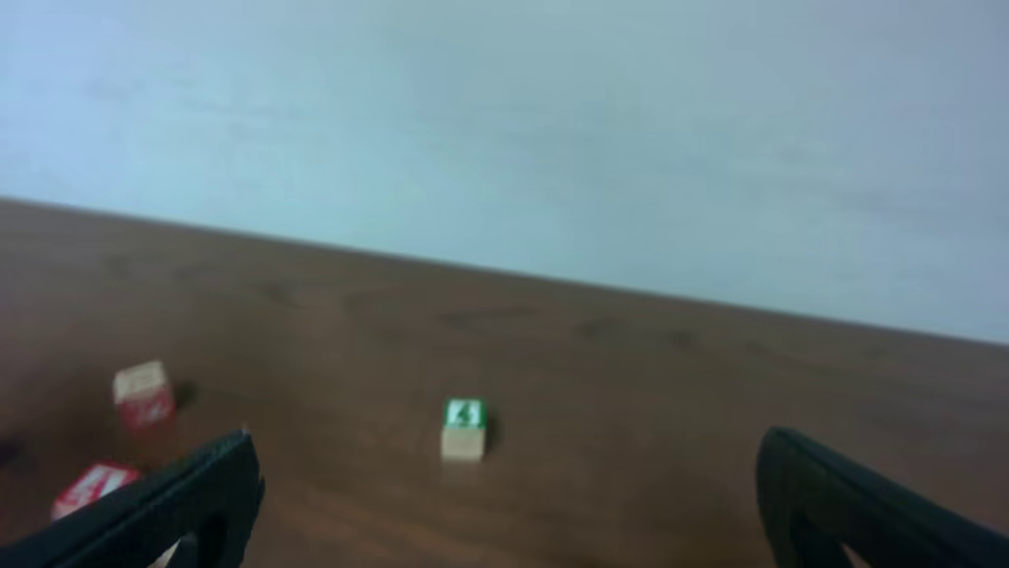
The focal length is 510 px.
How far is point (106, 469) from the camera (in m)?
0.313
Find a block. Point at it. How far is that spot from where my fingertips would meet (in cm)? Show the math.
Where the fingertips would meet: pixel (498, 470), depth ~ 9.5 cm
Block: pixel (464, 433), depth ~ 36.6 cm
Forward = object depth - fingertip depth = 36.6 - 9.5 = 27.1 cm
Right of the fingertips ~ -2.5 cm
Down from the fingertips ~ 7.3 cm
Total distance = sqrt(forward**2 + right**2 + down**2) = sqrt(27.1**2 + (-2.5)**2 + 7.3**2) = 28.2 cm
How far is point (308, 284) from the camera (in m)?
0.562
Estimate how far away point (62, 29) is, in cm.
58.1
